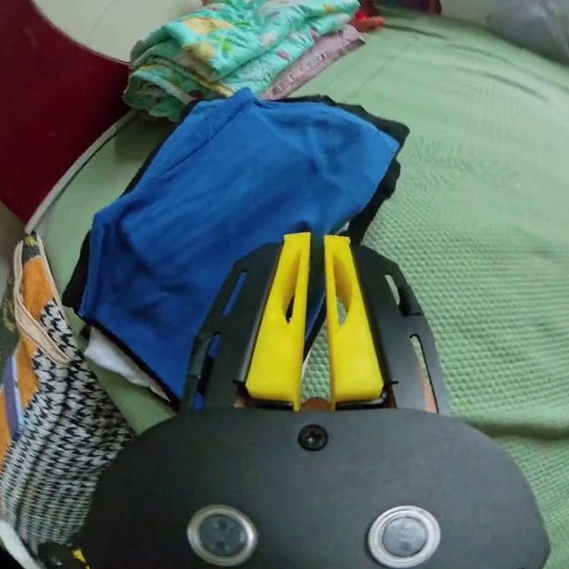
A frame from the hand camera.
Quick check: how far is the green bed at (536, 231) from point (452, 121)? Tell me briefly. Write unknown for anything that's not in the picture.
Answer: approx 9.0 inches
